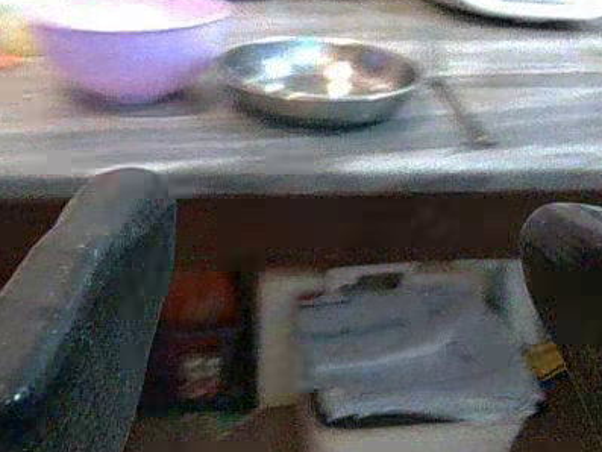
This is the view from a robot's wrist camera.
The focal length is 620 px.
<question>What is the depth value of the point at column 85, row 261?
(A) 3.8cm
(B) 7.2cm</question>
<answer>B</answer>
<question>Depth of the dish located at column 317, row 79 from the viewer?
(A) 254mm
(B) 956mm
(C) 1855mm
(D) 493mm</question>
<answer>D</answer>
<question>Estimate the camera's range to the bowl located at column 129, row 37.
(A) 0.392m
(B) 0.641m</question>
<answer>A</answer>
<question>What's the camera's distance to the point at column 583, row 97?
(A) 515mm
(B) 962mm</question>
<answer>A</answer>
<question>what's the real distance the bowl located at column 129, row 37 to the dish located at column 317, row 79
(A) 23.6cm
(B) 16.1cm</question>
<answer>B</answer>
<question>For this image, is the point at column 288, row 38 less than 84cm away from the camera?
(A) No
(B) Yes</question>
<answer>B</answer>
